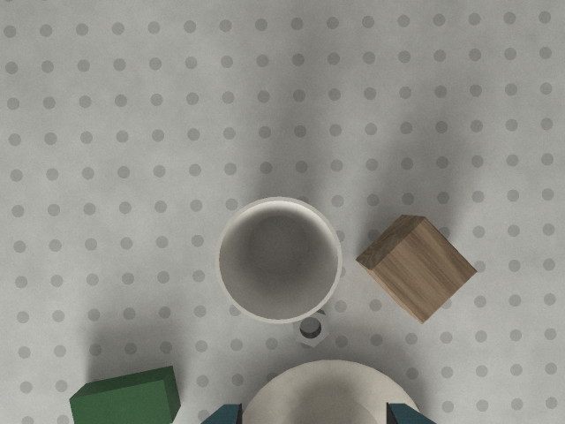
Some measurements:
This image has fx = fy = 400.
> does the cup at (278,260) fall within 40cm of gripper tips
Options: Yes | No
Yes
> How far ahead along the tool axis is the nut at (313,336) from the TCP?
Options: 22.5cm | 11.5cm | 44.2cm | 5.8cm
22.5cm
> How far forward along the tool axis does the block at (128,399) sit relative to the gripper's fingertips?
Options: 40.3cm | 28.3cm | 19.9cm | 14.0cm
19.9cm
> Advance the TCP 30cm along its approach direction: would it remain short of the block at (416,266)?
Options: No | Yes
No
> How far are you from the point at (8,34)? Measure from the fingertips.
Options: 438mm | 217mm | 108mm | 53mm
438mm
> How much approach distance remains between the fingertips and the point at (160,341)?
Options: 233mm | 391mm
233mm
